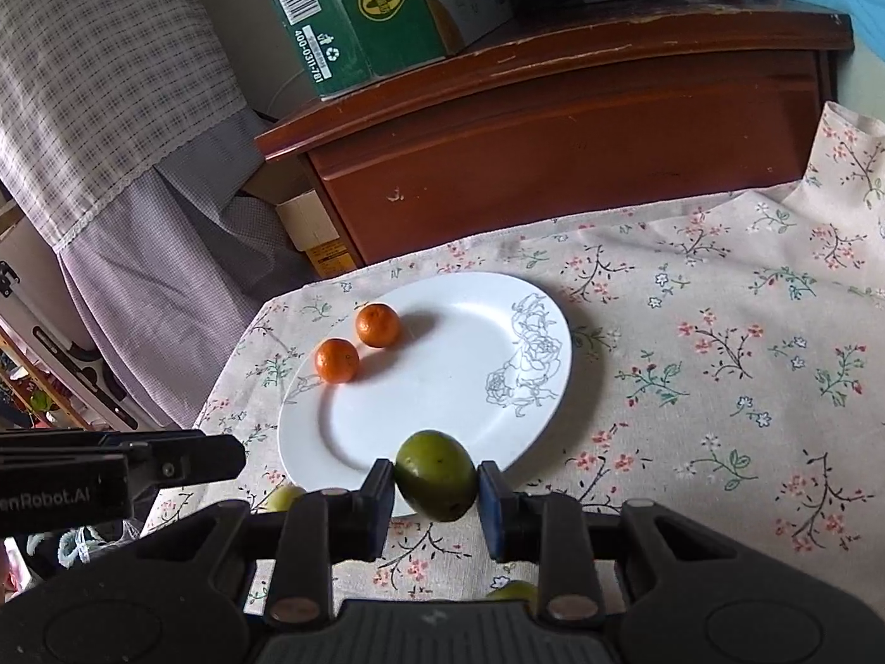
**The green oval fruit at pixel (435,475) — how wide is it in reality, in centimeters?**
around 3 cm

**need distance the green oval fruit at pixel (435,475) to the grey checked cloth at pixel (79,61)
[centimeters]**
around 64 cm

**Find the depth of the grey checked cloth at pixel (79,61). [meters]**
around 0.37 m

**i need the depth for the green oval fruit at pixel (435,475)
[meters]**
around 0.14 m

